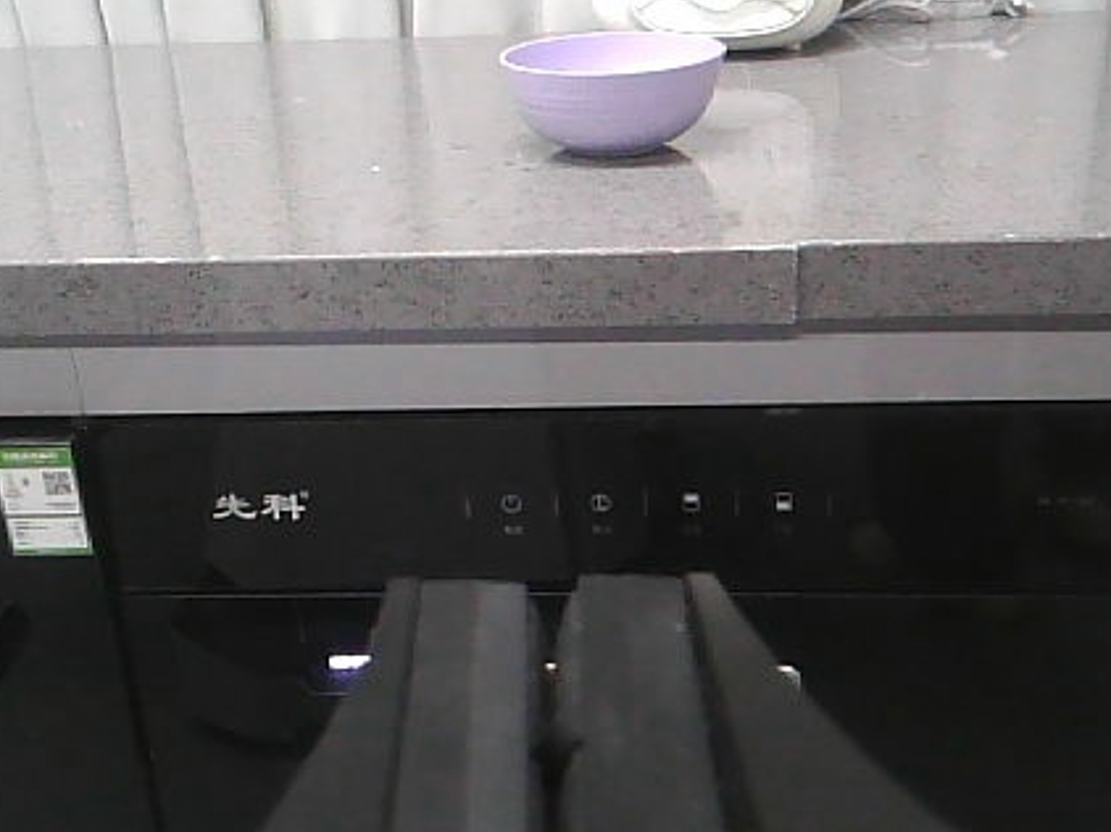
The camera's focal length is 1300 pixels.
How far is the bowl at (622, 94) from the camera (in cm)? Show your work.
Physical span ≈ 11.3 cm
Endpoints: (514, 94), (709, 94)
Span in pixels = 709 - 514 = 195 px
Distance = focal length * physical span / span in pixels = 1300 * 11.3 / 195 = 75.3 cm
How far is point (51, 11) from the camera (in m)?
1.26
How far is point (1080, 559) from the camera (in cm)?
67.6
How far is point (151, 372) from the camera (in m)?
0.68
